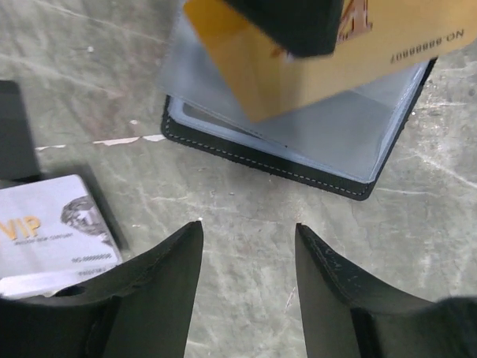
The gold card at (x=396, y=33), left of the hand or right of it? Right, judging by the image.
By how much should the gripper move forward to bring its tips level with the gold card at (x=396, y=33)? Roughly 2.9 centimetres ahead of the tips.
